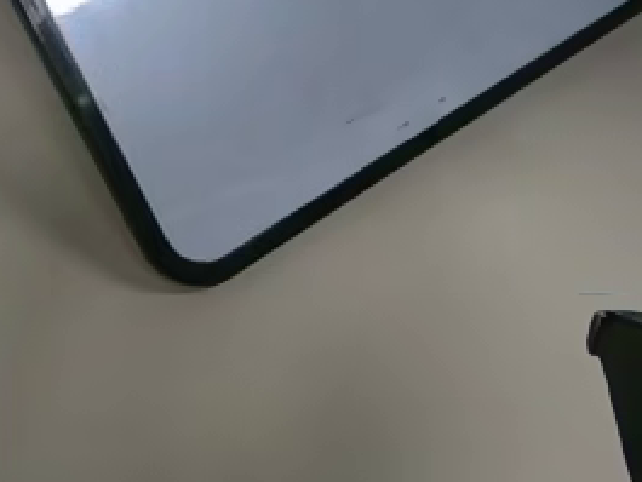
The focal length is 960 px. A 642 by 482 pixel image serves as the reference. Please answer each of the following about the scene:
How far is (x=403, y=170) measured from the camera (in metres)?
0.202

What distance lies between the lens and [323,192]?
7.32 inches

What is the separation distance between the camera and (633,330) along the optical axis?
0.101 metres

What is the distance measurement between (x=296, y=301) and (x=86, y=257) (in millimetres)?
40

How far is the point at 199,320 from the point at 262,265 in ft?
0.057

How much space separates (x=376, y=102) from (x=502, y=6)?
40mm

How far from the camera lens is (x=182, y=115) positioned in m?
0.170

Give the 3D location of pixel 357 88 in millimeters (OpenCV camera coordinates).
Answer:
(7, -30, 191)

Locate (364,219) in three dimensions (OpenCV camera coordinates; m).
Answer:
(0.008, -0.004, 0.194)

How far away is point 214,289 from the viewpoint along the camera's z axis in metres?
0.178

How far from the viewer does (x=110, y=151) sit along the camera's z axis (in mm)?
162

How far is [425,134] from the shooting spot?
19.9 cm

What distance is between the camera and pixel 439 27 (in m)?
0.202

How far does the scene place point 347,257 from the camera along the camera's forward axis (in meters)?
0.189

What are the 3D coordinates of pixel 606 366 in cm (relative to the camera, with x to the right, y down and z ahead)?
(3.0, 1.4, 10.7)
